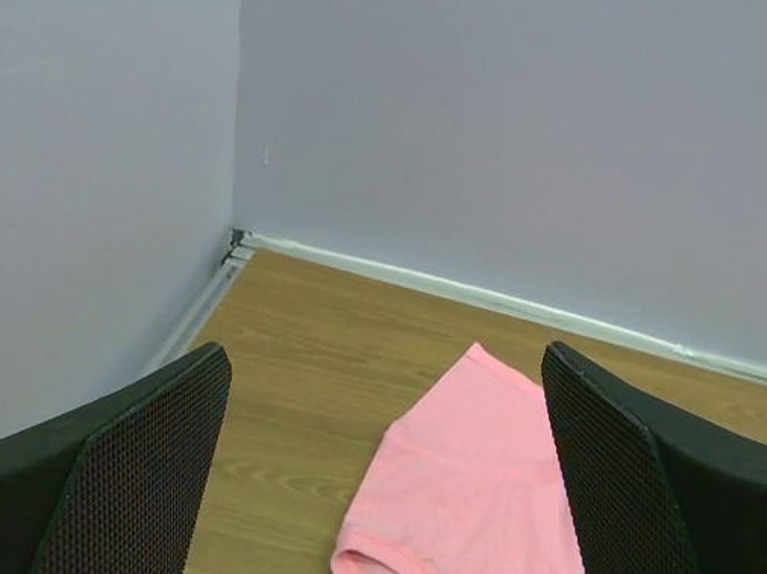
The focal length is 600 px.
Question: Does aligning the hand with the pink cloth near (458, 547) involve moving right? Write 1 for yes and 0 for no.
Answer: 1

Question: how far away is the pink cloth from the camera in this shot
Answer: 19.0 in.

